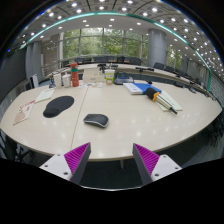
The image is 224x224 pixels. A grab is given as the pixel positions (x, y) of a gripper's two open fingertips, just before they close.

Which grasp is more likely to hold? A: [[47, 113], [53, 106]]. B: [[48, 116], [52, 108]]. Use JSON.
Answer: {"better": "B", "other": "finger_hits_object"}

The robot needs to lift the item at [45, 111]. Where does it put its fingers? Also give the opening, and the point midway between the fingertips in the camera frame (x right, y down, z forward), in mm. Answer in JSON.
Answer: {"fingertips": [[52, 116], [58, 107]], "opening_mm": 83, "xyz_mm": [-318, 2, 413]}

